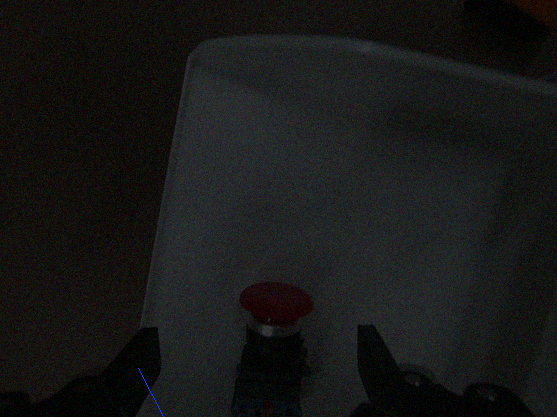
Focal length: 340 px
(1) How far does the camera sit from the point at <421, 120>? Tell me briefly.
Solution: Roughly 0.186 meters from the viewpoint.
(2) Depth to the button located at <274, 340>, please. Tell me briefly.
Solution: 0.167 meters from the camera.
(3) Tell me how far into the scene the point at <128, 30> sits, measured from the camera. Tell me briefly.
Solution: Close to 0.319 meters.
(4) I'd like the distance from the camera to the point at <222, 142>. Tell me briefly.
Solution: I'd estimate 0.185 meters.
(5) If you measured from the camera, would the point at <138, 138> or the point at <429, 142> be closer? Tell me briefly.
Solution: The point at <429, 142> is closest.
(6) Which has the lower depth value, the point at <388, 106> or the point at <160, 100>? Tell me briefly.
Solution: It's the point at <388, 106>.
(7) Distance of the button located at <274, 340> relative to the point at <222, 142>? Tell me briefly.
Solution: Around 0.108 meters, point to point.
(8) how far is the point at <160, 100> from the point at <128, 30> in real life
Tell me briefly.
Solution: Roughly 0.071 meters.
